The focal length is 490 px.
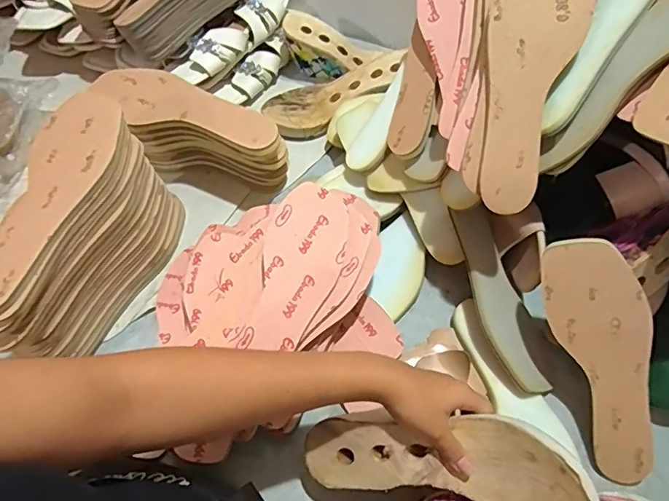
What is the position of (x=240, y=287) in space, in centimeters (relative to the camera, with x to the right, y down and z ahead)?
(-9.9, 3.9, 51.4)

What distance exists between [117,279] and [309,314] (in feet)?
0.74

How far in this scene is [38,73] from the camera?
79.8 cm

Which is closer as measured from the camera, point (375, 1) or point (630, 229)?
point (630, 229)

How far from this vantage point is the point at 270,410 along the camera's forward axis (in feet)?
1.22

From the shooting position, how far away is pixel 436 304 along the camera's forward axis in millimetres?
600

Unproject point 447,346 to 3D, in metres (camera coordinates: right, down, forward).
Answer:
(0.127, 0.108, 0.547)

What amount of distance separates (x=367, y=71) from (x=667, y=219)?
1.371ft

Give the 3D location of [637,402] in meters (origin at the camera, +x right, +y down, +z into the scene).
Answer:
(0.291, 0.146, 0.469)

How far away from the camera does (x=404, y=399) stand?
404mm

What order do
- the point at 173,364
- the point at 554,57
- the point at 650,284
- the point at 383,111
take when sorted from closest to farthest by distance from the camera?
the point at 173,364
the point at 554,57
the point at 650,284
the point at 383,111

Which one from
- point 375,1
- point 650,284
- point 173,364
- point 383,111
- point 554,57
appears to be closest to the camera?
point 173,364

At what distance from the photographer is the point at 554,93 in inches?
17.98

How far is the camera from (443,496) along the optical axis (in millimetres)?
453

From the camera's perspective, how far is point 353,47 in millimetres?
757

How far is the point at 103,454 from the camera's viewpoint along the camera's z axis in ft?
0.94

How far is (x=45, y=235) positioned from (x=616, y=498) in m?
0.55

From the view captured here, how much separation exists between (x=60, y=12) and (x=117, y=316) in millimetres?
472

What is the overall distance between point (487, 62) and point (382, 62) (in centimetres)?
25.4

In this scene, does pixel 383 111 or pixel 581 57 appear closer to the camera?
pixel 581 57

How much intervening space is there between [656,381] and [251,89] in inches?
25.00

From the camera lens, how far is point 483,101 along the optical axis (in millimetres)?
457

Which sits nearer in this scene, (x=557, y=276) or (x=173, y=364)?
(x=173, y=364)
